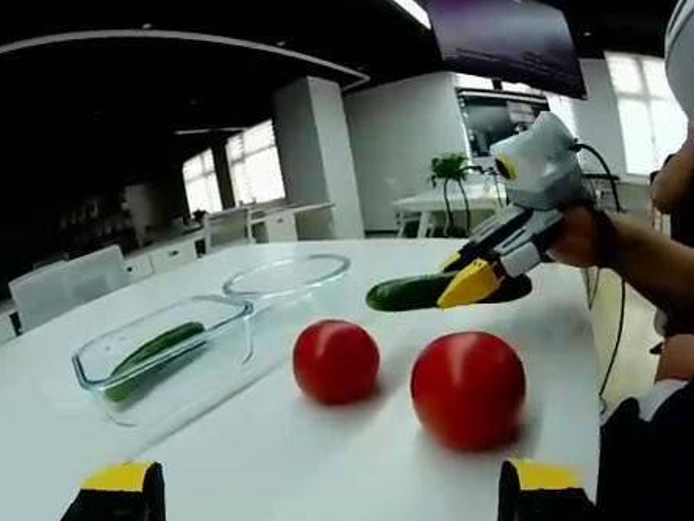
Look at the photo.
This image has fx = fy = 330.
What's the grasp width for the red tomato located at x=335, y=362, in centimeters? 6.5 centimetres
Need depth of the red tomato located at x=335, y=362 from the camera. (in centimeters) 23.5 centimetres
